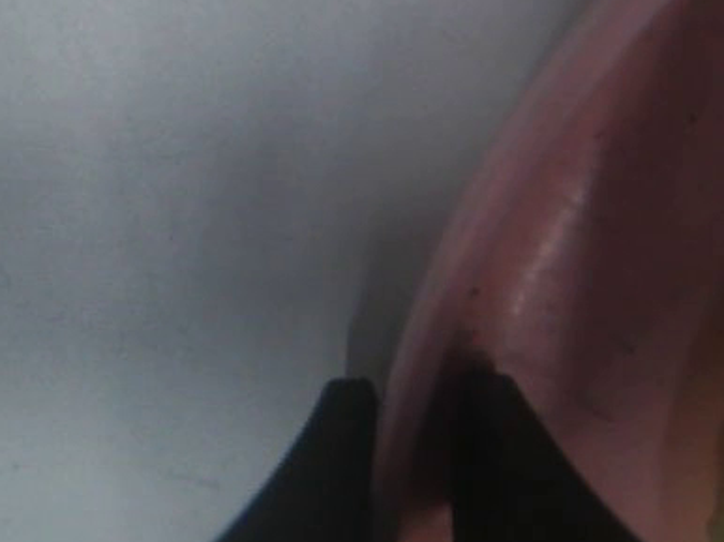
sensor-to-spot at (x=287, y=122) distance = 0.11 metres
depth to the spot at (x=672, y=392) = 0.12 metres
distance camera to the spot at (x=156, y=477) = 0.14 metres
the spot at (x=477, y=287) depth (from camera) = 0.11 metres
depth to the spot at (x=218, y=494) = 0.14 metres
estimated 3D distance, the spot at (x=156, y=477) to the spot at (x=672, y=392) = 0.07 metres
